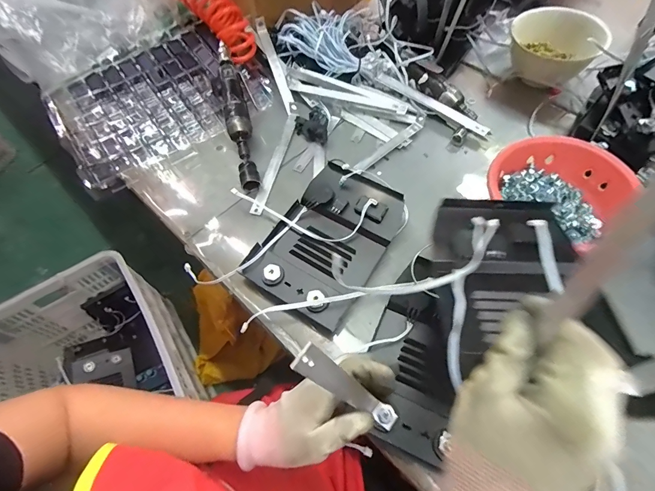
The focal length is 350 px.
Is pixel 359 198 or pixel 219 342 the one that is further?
pixel 219 342

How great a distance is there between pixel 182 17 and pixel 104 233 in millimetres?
1593

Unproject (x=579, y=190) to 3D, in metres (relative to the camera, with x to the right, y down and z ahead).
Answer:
(0.351, -0.077, 0.491)

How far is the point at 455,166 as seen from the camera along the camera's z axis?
56.8 cm

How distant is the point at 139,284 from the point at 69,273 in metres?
0.194

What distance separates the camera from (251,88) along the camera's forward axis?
0.641 m

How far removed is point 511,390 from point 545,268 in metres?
0.189

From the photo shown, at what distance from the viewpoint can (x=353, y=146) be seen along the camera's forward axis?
0.591 meters

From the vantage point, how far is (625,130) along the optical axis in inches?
20.17

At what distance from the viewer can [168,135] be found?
62.4 centimetres

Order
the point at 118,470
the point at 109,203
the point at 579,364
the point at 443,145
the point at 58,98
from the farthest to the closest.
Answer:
the point at 109,203 > the point at 58,98 > the point at 443,145 > the point at 118,470 > the point at 579,364

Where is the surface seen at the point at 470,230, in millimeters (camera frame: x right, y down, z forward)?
(141, -14, 347)

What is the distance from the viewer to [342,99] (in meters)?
0.633

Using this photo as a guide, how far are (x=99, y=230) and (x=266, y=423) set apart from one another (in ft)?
6.732

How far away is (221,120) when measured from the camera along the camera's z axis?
0.624 m

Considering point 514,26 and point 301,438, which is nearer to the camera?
point 301,438

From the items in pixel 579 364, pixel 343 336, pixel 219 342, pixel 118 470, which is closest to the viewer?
pixel 579 364

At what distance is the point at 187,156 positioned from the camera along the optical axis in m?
0.611

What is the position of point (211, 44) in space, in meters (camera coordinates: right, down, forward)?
(-0.222, -0.388, 0.676)

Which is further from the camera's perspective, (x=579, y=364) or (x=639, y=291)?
(x=639, y=291)

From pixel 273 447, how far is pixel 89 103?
0.715 meters

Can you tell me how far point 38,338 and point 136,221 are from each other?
94.7 centimetres

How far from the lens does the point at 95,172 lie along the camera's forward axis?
23.33 inches
